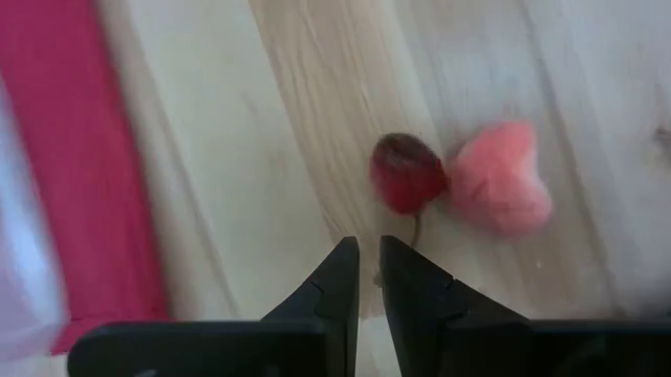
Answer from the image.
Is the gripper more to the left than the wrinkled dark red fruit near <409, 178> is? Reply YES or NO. YES
